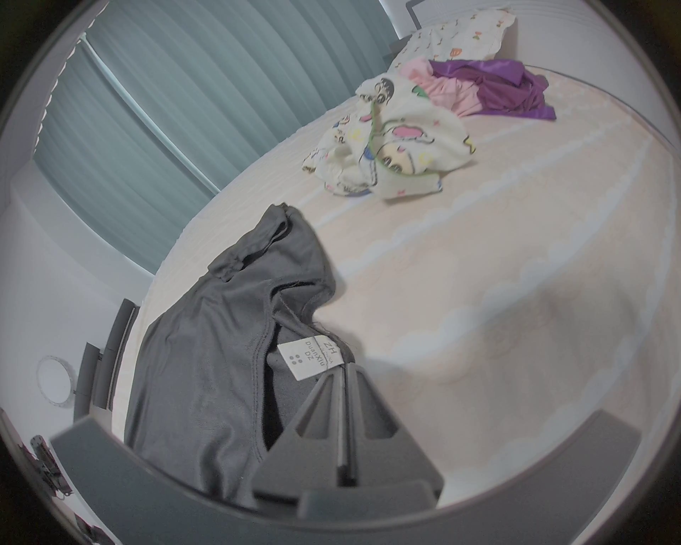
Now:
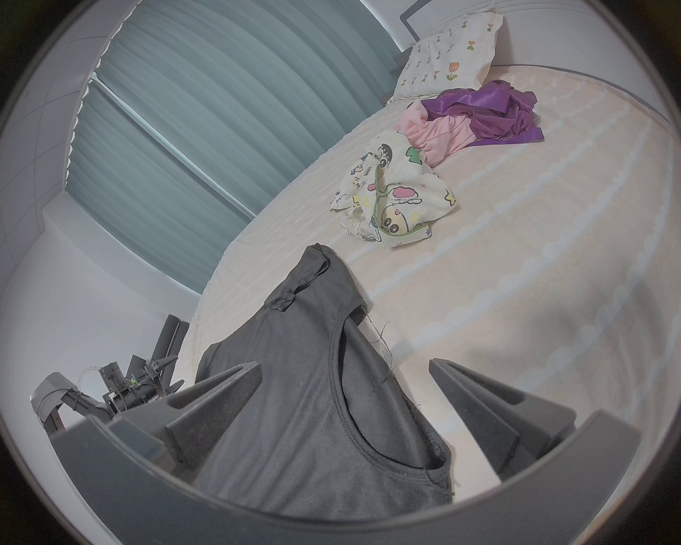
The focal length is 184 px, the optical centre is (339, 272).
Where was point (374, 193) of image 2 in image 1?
[368, 125]
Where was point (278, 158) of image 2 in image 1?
[252, 130]
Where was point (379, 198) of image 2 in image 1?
[374, 136]
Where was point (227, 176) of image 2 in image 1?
[195, 146]
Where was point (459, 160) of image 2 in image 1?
[465, 124]
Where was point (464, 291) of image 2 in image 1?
[506, 259]
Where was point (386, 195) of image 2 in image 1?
[383, 134]
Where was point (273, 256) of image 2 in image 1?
[229, 225]
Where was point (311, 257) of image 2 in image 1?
[270, 217]
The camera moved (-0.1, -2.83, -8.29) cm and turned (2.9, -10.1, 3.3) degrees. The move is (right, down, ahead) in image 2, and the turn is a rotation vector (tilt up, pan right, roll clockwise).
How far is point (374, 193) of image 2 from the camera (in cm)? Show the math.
In image 1: (368, 125)
Lens distortion: too large to triangulate
Estimated depth ~ 22.3 cm
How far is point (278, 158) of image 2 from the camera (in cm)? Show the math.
In image 1: (252, 130)
Lens distortion: too large to triangulate
Estimated depth ~ 127.0 cm
